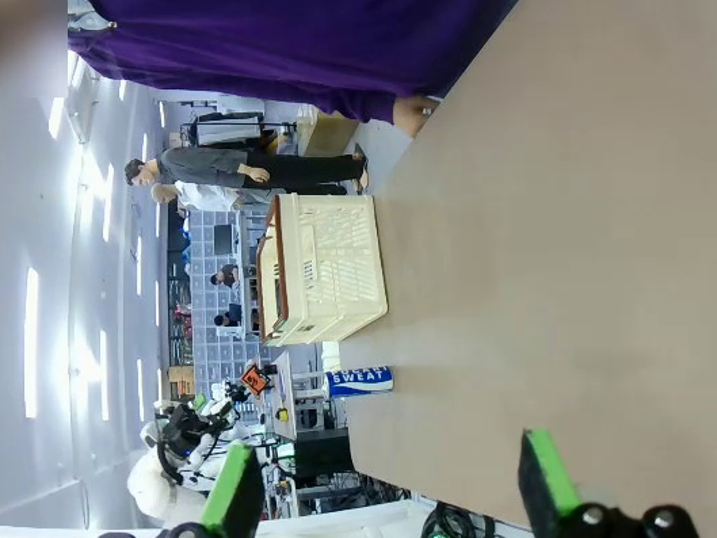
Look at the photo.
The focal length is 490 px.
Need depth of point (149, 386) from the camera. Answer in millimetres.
4396
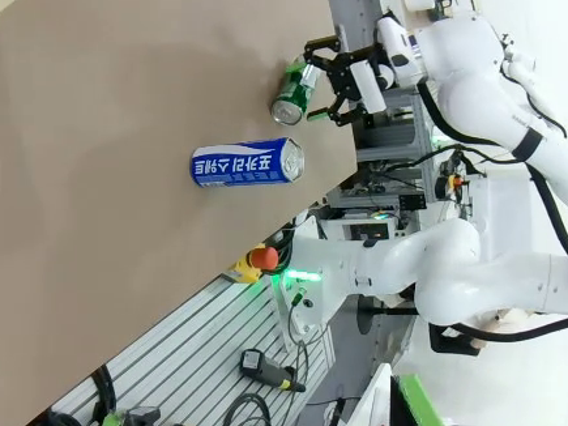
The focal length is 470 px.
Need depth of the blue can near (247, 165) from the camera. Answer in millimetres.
538
